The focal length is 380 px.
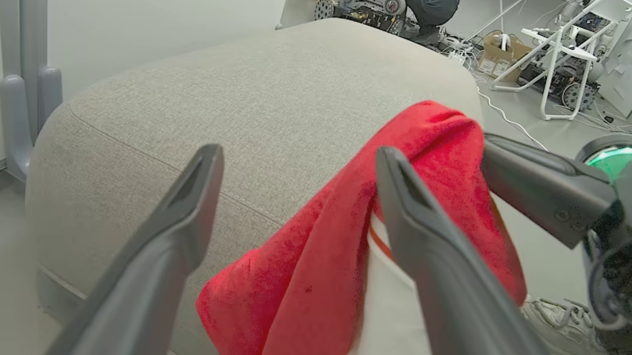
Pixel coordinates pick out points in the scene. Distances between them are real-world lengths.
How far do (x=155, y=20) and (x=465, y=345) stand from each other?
3.018ft

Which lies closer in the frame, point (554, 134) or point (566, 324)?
point (566, 324)

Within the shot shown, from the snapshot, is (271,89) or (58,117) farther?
(271,89)

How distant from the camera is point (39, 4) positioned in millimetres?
552

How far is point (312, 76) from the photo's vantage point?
0.596 metres

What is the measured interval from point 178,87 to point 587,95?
307.4 cm

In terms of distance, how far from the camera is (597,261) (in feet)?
0.449

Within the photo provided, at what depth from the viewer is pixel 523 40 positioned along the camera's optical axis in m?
2.881

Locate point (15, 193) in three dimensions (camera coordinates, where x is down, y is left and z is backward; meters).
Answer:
(0.033, 0.556, -0.669)

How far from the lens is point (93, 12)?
64.9 centimetres

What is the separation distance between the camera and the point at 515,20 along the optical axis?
3376 mm

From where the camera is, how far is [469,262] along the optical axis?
0.243ft

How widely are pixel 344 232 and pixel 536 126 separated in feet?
7.936

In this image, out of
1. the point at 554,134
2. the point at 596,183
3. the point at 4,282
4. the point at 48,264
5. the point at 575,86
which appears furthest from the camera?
the point at 575,86

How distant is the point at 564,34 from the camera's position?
98.03 inches

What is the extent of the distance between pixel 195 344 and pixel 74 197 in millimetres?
201

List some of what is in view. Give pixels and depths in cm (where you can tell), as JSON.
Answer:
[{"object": "shoe", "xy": [576, 345], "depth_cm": 71.5}, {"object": "hanging garment", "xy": [295, 290]}]

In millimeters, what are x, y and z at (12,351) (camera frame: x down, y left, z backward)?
(228, 392, -481)
